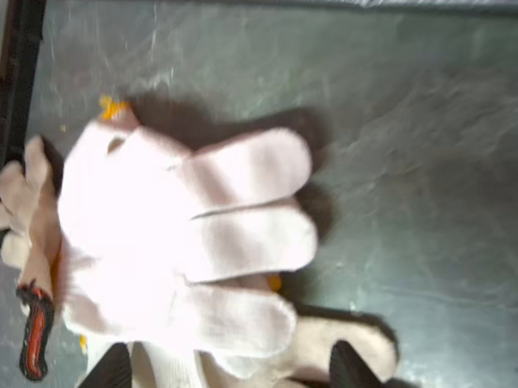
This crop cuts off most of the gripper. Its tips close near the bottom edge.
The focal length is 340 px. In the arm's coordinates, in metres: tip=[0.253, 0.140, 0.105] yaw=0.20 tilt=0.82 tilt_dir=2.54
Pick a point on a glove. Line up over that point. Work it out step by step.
Glove: at (29, 257)
Where the gripper would land: (339, 296)
Offset right in the image ~ -0.172 m
Offset up in the image ~ 0.009 m
Image right, in the arm's axes = (cos(yaw), sin(yaw)) = (cos(0.20), sin(0.20)) = (0.980, 0.199)
Image up, in the arm's axes = (-sin(yaw), cos(yaw)) = (-0.199, 0.980)
Move = offset right * image right + offset up * image up = -0.172 * (0.980, 0.199) + 0.009 * (-0.199, 0.980) = (-0.170, -0.025) m
Goal = tip + move = (0.253, 0.140) + (-0.170, -0.025) = (0.083, 0.115) m
Distance to move = sqrt((-0.170)**2 + (-0.025)**2) = 0.172 m
Lined up to begin with (within 0.02 m)? 0.172 >= 0.02, so no
